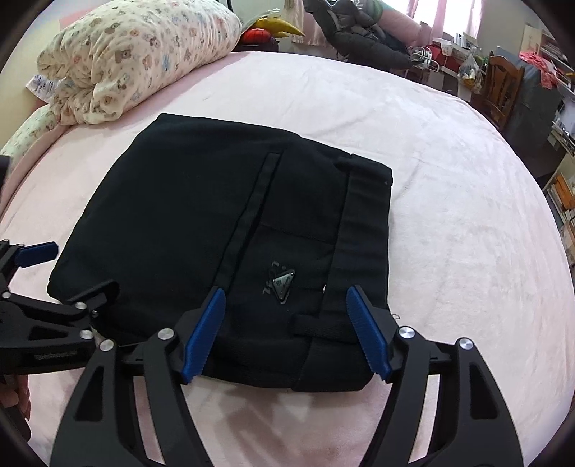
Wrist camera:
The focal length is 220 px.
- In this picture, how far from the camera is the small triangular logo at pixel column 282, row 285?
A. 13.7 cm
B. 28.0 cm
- A
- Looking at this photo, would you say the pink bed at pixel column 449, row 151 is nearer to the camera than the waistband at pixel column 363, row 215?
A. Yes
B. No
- B
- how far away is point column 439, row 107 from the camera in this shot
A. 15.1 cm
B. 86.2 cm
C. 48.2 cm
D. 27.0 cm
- C
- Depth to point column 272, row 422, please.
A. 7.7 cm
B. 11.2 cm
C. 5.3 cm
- B
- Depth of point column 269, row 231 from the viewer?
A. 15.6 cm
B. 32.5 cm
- A
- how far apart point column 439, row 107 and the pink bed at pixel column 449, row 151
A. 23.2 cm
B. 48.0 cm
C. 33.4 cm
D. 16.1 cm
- C
